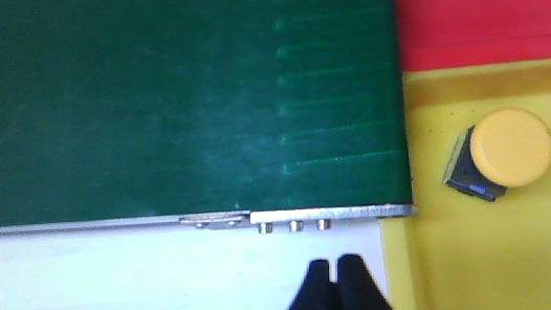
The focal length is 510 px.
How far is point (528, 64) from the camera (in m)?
0.30
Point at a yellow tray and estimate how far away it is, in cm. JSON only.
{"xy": [536, 290], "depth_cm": 30.4}
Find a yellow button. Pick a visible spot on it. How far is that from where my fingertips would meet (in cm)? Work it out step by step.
Where the fingertips would meet: at (344, 299), depth: about 11.7 cm
Yellow button: at (510, 140), depth: about 24.2 cm
Forward = object depth - fingertip depth = 24.2 - 11.7 = 12.5 cm
Right of the fingertips: about 8.1 cm
Down from the fingertips: about -4.0 cm
Straight-line distance = sqrt(forward^2 + right^2 + down^2) = sqrt(12.5^2 + 8.1^2 + (-4.0)^2) = 15.4 cm
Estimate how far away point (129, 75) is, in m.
0.25
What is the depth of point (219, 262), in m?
0.31
